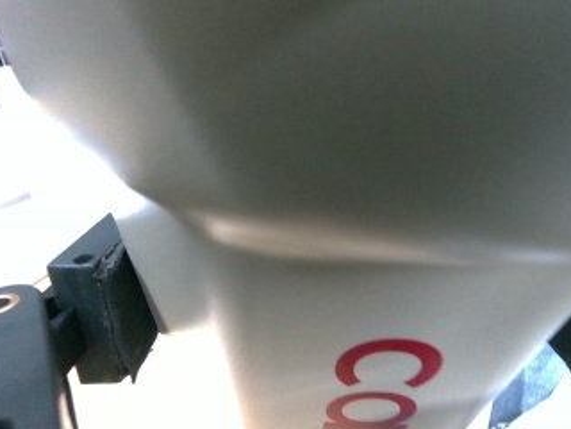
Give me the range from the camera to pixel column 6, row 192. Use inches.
13.4 inches
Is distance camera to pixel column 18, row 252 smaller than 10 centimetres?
no
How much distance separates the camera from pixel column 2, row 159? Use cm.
38.1 centimetres
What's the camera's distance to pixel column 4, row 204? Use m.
0.328 metres
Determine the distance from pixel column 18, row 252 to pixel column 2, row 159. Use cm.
14.4 centimetres
